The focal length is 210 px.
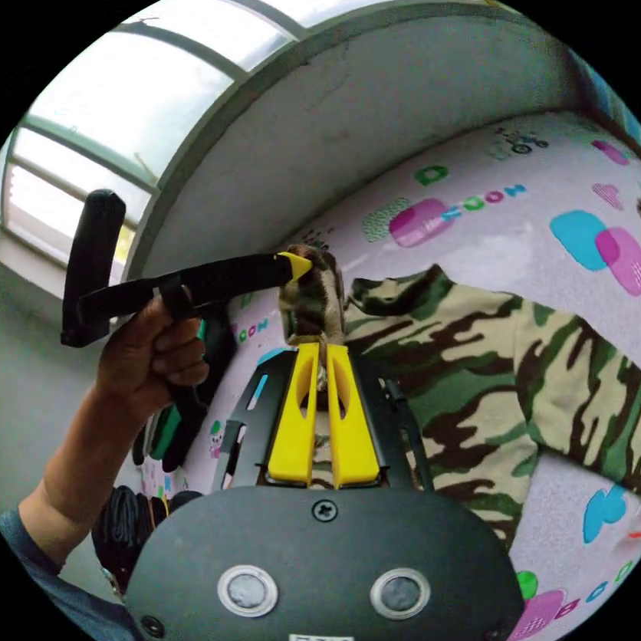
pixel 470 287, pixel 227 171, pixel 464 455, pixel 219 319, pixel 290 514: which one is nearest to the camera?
pixel 290 514

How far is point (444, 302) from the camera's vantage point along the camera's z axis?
10.53 inches

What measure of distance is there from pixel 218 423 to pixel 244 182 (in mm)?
688

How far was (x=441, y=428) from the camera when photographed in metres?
0.208

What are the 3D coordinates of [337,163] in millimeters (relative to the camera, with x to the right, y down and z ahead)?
(45, -438, 513)

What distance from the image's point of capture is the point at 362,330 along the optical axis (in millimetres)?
342

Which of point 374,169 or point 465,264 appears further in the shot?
point 374,169

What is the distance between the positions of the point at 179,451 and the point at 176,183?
2.851 feet

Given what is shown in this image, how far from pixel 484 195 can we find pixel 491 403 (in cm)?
36.9

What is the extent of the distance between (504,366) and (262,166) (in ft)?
2.204

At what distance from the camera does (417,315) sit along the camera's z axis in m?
0.289

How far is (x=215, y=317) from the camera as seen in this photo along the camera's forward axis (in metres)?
0.670

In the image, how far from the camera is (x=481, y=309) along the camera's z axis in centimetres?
23.0

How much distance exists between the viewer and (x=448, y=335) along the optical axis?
251 millimetres

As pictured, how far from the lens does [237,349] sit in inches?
24.10

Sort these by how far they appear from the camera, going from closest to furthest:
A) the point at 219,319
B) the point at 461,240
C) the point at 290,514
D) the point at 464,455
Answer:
the point at 290,514 < the point at 464,455 < the point at 461,240 < the point at 219,319

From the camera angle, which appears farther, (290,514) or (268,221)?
(268,221)

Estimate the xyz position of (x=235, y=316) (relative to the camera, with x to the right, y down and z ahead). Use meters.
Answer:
(-0.298, -0.018, 0.718)

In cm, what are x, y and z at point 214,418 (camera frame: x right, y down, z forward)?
(-32.1, 28.4, 55.3)

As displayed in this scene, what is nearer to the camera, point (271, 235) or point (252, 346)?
point (252, 346)

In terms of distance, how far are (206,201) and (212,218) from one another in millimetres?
66

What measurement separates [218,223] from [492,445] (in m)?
0.825

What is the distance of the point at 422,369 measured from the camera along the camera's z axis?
256 millimetres
